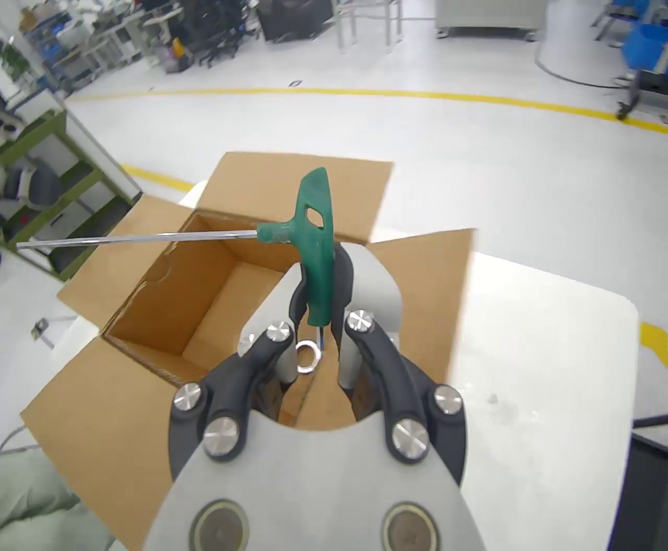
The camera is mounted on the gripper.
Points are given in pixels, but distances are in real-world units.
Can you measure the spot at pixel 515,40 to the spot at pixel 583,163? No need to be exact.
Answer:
~1.8 metres
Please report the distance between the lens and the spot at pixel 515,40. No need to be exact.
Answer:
Maybe 2.0 metres.
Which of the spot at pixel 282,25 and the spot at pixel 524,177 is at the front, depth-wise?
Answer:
Looks like the spot at pixel 524,177.
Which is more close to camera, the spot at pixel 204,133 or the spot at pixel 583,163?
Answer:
That's the spot at pixel 583,163.
